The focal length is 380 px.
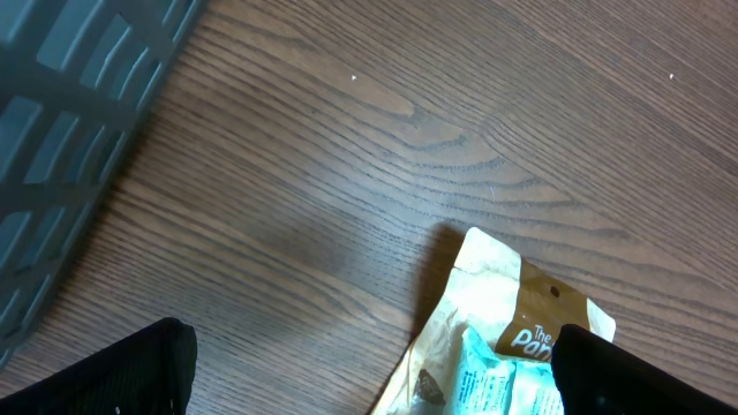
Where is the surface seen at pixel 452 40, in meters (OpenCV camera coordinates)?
(0.055, -0.111, 0.248)

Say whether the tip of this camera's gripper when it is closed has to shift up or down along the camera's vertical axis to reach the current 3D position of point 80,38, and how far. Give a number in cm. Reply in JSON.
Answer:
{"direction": "up", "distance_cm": 8.4}

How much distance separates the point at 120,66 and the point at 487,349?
213 mm

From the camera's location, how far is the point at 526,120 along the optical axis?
0.850 ft

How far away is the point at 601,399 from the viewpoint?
0.08 m

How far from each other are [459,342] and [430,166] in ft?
0.36

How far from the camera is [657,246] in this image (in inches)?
11.04

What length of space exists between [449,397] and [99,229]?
0.22m

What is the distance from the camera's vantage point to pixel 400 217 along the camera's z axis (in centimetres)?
24.5

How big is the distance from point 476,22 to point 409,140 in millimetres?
93

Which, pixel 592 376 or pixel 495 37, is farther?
pixel 495 37

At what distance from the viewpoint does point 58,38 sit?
102 mm

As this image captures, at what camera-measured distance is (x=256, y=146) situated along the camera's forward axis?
0.23 metres

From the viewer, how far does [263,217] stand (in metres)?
0.23

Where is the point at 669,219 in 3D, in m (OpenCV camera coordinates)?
(0.227, 0.009, 0.282)

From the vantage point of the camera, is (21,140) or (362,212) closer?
(21,140)

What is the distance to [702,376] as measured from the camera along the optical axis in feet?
0.95

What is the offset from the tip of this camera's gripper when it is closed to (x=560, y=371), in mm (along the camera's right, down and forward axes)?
(49, 7, -2)

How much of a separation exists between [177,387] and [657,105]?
1.128 feet

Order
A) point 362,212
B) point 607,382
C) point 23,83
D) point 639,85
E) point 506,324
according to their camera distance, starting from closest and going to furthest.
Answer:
point 607,382 < point 23,83 < point 506,324 < point 362,212 < point 639,85

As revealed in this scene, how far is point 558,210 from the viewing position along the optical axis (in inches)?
10.43

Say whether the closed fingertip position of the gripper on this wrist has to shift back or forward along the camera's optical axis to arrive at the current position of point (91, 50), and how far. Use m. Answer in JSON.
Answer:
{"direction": "forward", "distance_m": 0.023}

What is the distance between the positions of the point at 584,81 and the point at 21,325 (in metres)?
0.36

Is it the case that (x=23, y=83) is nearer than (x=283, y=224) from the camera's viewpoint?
Yes

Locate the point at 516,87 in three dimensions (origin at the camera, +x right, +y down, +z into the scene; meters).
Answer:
(0.100, -0.084, 0.257)

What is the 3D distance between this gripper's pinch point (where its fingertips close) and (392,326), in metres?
0.16

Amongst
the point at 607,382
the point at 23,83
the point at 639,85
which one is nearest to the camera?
the point at 607,382
